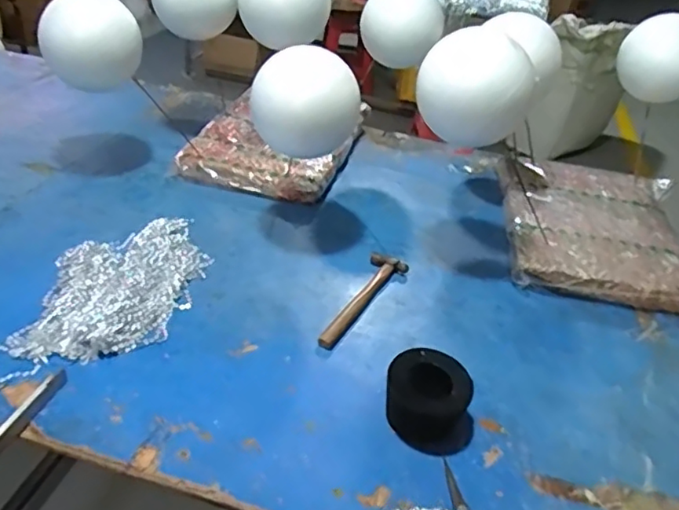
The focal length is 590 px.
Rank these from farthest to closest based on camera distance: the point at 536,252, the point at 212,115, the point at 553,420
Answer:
the point at 212,115 > the point at 536,252 > the point at 553,420

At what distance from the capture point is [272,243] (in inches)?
47.97

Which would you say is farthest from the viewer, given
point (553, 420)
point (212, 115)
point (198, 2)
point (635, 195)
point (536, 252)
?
point (212, 115)

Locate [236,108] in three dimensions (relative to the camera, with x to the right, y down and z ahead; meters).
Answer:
(-0.289, -0.413, 1.636)

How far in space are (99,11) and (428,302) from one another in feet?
2.77

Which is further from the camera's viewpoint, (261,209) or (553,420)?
(261,209)

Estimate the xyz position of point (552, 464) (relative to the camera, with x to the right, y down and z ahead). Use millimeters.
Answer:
(296, 292, 836)

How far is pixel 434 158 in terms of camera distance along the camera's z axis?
1.66m

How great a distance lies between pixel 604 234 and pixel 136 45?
3.515 ft

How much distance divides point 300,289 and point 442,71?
1.516ft

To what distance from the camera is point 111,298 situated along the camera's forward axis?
3.212 ft

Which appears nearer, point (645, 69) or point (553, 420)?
point (553, 420)

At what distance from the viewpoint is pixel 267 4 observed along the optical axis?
4.090 feet

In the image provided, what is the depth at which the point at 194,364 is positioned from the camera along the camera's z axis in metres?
0.90

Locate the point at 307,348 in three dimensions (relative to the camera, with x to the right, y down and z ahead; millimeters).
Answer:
(-53, 152, 964)

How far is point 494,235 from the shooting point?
131.6cm

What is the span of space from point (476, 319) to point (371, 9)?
85.1cm

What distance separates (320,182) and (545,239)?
50.0 cm

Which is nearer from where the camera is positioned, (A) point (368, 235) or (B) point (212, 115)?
(A) point (368, 235)

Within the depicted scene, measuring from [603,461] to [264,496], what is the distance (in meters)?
0.48

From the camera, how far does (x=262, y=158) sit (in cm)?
141.1

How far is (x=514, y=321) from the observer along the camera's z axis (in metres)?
1.08

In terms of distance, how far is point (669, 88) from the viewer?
149.6cm
